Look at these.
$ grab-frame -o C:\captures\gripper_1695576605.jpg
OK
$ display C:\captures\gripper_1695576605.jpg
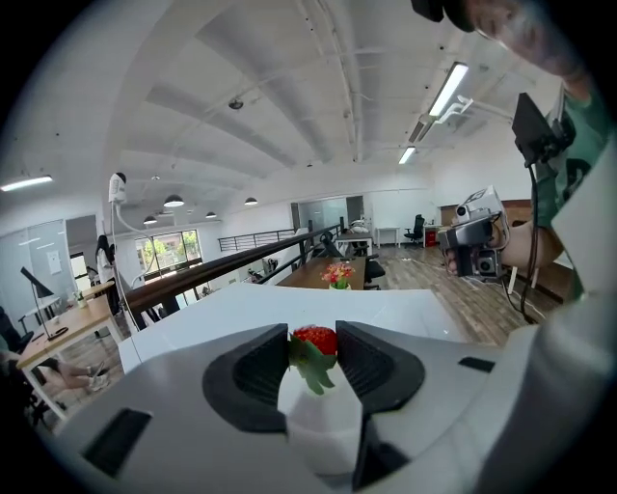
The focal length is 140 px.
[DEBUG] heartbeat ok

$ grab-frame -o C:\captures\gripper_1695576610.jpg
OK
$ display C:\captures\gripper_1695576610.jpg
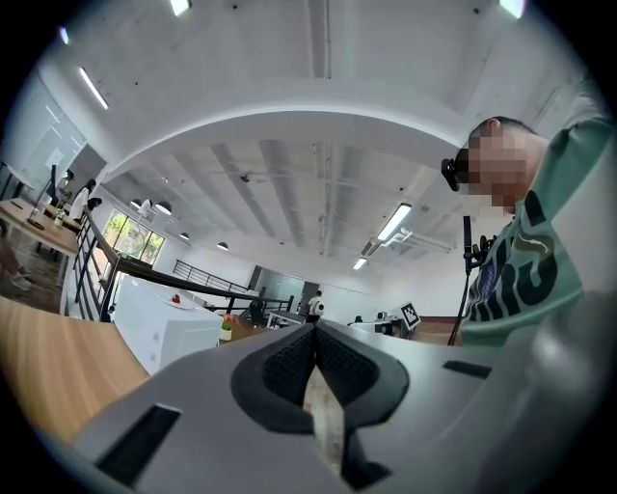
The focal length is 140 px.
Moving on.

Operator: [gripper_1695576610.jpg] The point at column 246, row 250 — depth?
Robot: 663 cm.
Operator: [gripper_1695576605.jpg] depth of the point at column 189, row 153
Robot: The depth is 288 cm.
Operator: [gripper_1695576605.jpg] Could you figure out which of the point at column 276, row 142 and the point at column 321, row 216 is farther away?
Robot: The point at column 321, row 216 is the farther one.
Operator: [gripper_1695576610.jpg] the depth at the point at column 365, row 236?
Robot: 414 cm.
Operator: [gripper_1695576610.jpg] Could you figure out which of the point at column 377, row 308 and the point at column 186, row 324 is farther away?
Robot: Probably the point at column 377, row 308.
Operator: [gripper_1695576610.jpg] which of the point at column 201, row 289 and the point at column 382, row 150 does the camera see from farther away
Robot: The point at column 201, row 289 is more distant.
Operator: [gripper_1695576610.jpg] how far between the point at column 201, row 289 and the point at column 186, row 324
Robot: 127 cm
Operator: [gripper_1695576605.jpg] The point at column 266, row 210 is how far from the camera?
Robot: About 620 cm from the camera.
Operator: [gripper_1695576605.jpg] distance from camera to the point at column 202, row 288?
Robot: 649 cm.
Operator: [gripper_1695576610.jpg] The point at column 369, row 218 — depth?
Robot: Maybe 336 cm.
